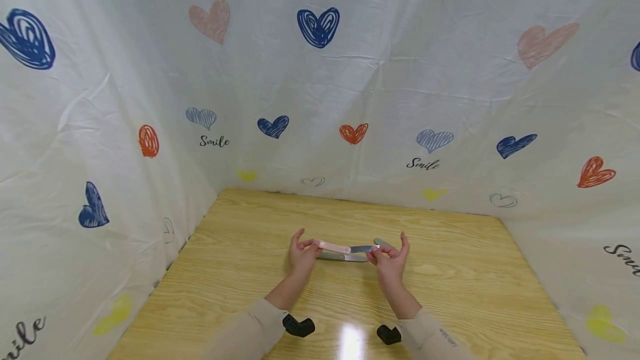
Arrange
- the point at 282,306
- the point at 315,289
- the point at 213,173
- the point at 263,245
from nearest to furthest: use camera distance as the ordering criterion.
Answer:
the point at 282,306 → the point at 315,289 → the point at 263,245 → the point at 213,173

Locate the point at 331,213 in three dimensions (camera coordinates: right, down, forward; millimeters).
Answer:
(33, 129, 809)

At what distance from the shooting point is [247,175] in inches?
31.39

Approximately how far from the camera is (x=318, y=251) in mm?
591

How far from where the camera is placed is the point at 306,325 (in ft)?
1.434

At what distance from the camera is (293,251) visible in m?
0.575

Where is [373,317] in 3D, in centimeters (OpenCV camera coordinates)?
(12.2, 36.9, 56.1)

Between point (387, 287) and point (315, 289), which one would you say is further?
point (315, 289)

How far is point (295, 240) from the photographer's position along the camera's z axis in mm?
597

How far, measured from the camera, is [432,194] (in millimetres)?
776

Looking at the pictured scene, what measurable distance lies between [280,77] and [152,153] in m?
0.351

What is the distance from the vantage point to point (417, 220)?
0.811 meters

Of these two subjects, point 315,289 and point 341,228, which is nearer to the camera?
point 315,289

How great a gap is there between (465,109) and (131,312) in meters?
0.886

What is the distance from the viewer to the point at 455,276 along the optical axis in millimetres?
652

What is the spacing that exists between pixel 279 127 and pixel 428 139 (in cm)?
38.3

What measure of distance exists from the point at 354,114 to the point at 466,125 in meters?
0.265

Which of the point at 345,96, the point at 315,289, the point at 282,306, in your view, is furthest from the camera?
the point at 315,289

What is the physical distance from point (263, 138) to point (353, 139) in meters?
0.257

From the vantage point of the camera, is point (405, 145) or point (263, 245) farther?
point (263, 245)

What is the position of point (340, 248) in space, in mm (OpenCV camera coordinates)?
(47, 198, 600)

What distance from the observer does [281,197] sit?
0.862m

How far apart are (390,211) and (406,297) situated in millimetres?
399
